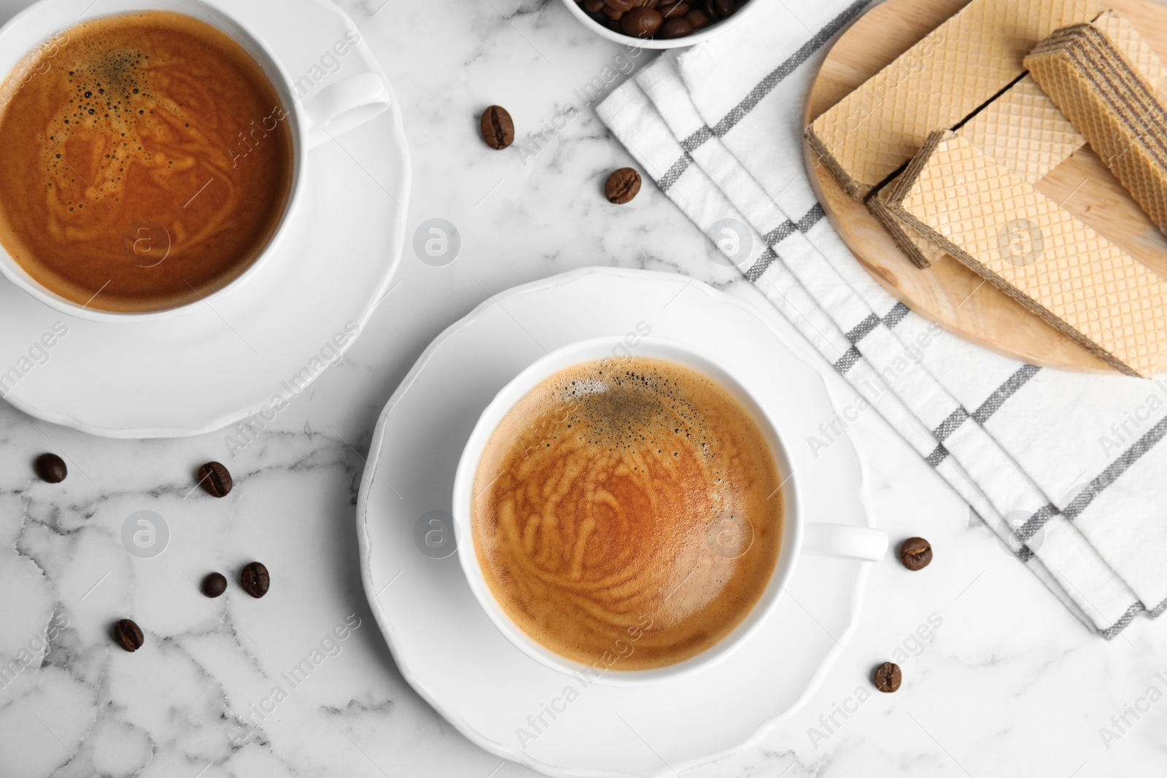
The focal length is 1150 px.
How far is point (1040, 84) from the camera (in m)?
0.35
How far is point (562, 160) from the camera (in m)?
0.37
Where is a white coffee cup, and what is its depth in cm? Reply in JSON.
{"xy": [782, 455], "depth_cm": 31.0}
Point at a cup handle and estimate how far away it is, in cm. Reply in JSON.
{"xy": [346, 106], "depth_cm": 28.8}
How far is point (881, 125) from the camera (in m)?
0.35
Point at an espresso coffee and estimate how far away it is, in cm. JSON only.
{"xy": [628, 513], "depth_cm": 31.7}
